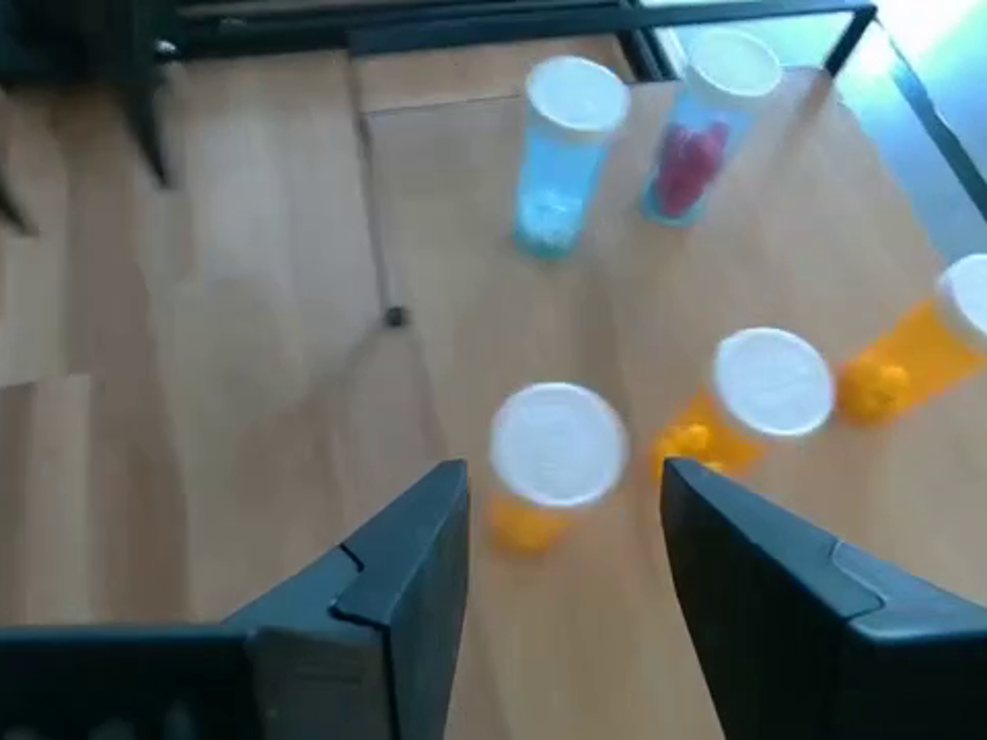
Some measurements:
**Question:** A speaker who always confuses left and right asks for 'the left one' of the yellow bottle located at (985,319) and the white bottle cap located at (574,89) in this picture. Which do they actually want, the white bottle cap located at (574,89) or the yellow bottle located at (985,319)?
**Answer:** The yellow bottle.

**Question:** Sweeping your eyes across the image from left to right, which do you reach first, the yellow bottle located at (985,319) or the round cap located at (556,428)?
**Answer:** The round cap.

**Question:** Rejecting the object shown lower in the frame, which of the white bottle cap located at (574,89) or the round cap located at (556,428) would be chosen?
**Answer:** The white bottle cap.

